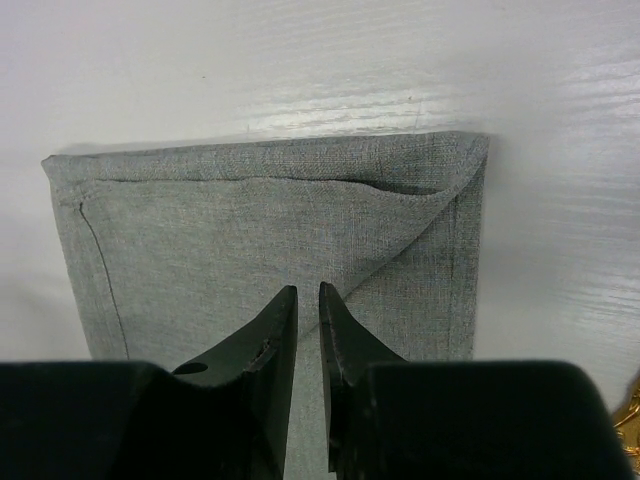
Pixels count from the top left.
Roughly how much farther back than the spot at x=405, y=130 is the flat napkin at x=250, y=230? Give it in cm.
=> Estimated 4.6 cm.
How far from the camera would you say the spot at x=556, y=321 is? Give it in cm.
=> Maybe 15.0 cm.
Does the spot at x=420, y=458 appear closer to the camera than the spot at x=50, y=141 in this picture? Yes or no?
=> Yes
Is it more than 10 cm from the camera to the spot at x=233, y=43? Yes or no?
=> Yes
